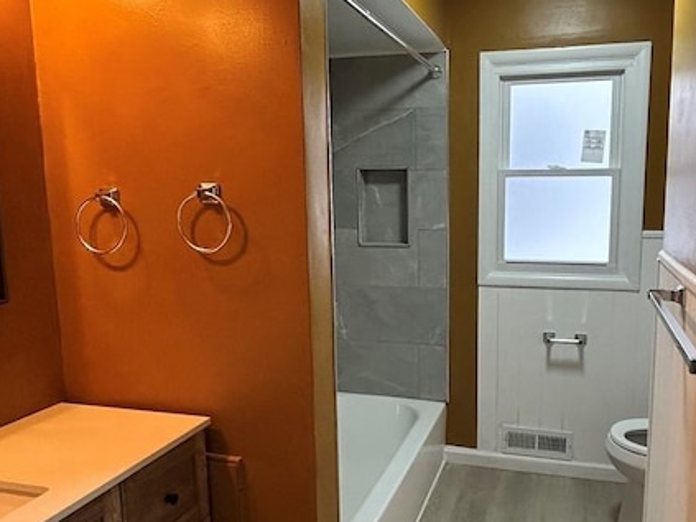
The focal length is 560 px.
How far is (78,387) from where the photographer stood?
1.79 m

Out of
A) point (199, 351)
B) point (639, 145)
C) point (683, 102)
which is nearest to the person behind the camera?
point (683, 102)

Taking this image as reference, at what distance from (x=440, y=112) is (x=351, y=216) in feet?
2.34

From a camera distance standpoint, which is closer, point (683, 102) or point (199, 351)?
point (683, 102)

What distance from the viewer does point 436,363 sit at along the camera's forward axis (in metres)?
2.98

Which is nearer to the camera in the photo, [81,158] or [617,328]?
[81,158]

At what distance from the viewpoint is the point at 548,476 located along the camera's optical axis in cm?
282

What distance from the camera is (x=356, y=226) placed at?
3.04 metres

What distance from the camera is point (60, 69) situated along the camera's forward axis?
166cm

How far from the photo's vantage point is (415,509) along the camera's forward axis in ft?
8.14

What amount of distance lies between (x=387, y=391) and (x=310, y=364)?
1696 millimetres

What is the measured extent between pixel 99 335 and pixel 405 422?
172cm

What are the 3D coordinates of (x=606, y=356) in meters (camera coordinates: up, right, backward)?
(-0.48, 1.29, -2.66)

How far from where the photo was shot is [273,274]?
1484mm

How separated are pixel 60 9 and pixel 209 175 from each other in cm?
62

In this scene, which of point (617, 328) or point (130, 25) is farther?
point (617, 328)

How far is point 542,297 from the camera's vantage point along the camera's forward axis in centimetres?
276

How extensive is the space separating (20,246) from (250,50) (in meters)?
0.83

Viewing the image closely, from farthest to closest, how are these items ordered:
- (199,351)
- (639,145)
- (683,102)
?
(639,145) > (199,351) > (683,102)

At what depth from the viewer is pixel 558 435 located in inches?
110

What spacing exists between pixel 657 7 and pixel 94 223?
245cm

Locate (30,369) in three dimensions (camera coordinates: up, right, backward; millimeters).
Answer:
(-305, -873, -1683)

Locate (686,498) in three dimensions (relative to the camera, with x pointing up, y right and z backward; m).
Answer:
(-0.49, 0.69, -1.07)
